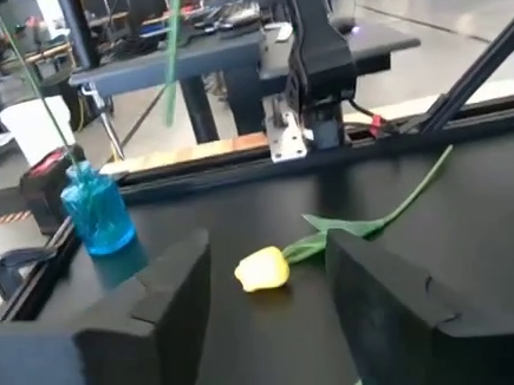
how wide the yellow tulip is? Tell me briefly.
The breadth of the yellow tulip is about 0.045 meters.

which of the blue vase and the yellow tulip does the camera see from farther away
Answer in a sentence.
Between the yellow tulip and the blue vase, the one that lies farther from the camera is the blue vase.

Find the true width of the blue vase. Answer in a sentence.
The span of the blue vase from edge to edge is 0.062 meters.

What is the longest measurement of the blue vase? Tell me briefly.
The estimated length of the blue vase is 0.114 meters.

